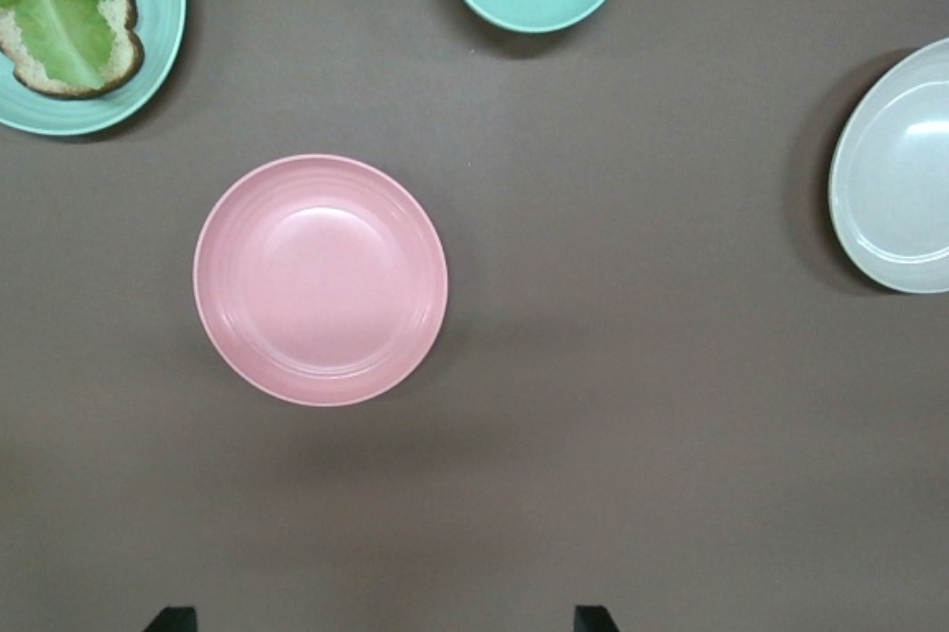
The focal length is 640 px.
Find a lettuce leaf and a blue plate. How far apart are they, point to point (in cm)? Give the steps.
Lettuce leaf: at (66, 33), depth ≈ 41.9 cm
Blue plate: at (512, 2), depth ≈ 45.8 cm
Gap across the image ≈ 30.4 cm
Depth gap = 45.8 - 41.9 = 3.9 cm
Straight-line distance = √(gap across the image² + depth gap²) = √(30.4² + 3.9²) = 30.6 cm
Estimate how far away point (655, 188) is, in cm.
51.8
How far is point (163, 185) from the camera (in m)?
0.498
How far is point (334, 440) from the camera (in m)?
0.564
